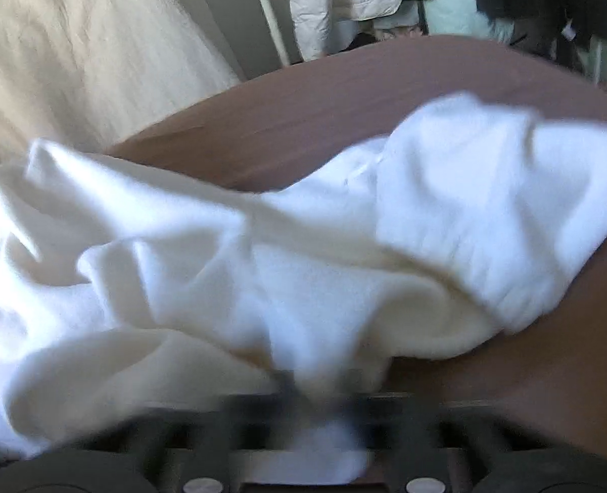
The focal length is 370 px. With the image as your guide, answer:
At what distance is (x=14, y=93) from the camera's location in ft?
1.91

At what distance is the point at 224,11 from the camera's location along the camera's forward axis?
82.7 centimetres

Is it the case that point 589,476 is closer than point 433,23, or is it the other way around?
point 589,476

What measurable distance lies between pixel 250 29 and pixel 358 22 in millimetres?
292

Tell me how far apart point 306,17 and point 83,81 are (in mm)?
534

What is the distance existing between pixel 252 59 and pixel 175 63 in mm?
296

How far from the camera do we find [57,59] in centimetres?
60.5

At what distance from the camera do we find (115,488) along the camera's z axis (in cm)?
4.8

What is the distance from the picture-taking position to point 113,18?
2.001 feet

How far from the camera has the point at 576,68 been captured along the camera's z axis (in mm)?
1245

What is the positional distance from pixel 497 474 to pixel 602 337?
158 mm

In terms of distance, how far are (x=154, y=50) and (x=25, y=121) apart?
313 millimetres

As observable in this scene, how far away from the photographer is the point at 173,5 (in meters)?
0.64

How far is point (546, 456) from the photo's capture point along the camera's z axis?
0.05m

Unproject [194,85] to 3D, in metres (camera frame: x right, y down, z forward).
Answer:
(-0.222, -0.338, 0.714)

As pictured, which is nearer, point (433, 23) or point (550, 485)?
point (550, 485)

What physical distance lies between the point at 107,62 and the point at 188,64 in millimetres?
174

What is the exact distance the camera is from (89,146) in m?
0.70

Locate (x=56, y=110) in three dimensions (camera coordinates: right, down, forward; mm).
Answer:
(-510, -302, 637)

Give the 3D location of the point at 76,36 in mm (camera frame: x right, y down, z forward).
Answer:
(-467, -458, 600)
